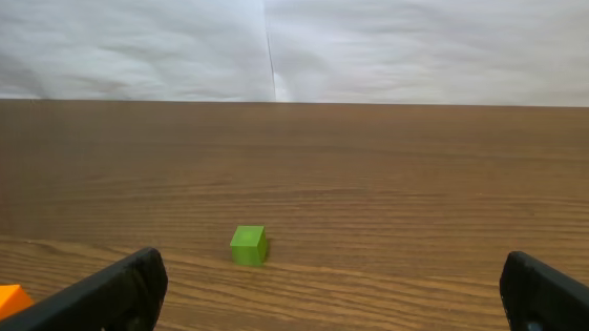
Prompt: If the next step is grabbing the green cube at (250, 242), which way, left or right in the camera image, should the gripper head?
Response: Left

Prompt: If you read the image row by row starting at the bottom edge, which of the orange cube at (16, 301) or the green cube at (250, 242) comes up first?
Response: The orange cube

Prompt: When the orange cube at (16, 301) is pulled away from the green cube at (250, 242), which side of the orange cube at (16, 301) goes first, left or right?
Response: Left

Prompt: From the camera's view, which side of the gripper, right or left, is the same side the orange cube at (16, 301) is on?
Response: Left

